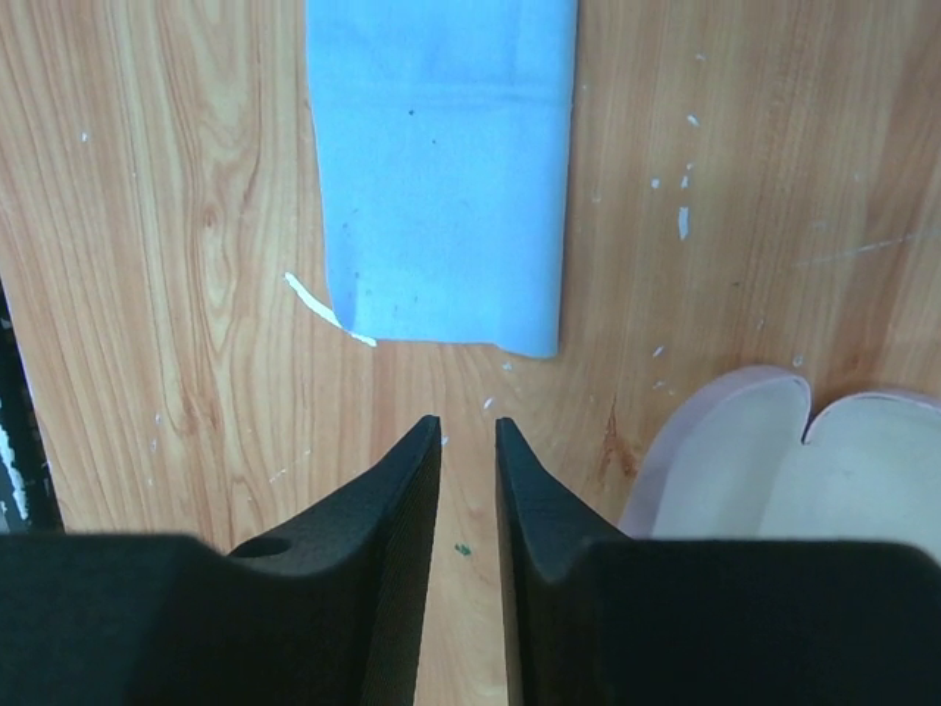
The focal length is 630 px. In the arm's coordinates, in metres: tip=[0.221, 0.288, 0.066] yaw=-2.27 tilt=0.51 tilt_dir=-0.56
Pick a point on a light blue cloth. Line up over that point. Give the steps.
Light blue cloth: pixel (438, 74)
Where the gripper would land: (485, 357)
Gap right in the image: about -0.011 m
Gap up in the image: about 0.080 m
Image right, in the arm's axes = (cos(yaw), sin(yaw)) = (cos(-2.27), sin(-2.27)) = (-0.644, -0.765)
Image up, in the arm's axes = (-sin(yaw), cos(yaw)) = (0.765, -0.644)
Move = gap right * image right + gap up * image up = -0.011 * (-0.644, -0.765) + 0.080 * (0.765, -0.644) = (0.068, -0.043) m
Goal = tip + move = (0.221, 0.288) + (0.068, -0.043) = (0.289, 0.245) m
Length of the move = sqrt(0.068^2 + (-0.043)^2) = 0.080 m
Already lined up (within 0.02 m)? 0.080 >= 0.02, so no
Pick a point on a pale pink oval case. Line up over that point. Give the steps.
Pale pink oval case: pixel (906, 471)
Where the gripper would land: (485, 357)
Gap right in the image: about 0.124 m
Gap up in the image: about -0.026 m
Image right, in the arm's axes = (cos(yaw), sin(yaw)) = (cos(-2.27), sin(-2.27)) = (-0.644, -0.765)
Image up, in the arm's axes = (-sin(yaw), cos(yaw)) = (0.765, -0.644)
Move = gap right * image right + gap up * image up = 0.124 * (-0.644, -0.765) + (-0.026) * (0.765, -0.644) = (-0.100, -0.078) m
Goal = tip + move = (0.221, 0.288) + (-0.100, -0.078) = (0.121, 0.210) m
Length of the move = sqrt((-0.100)^2 + (-0.078)^2) = 0.127 m
Already lined up (within 0.02 m)? 0.127 >= 0.02, so no
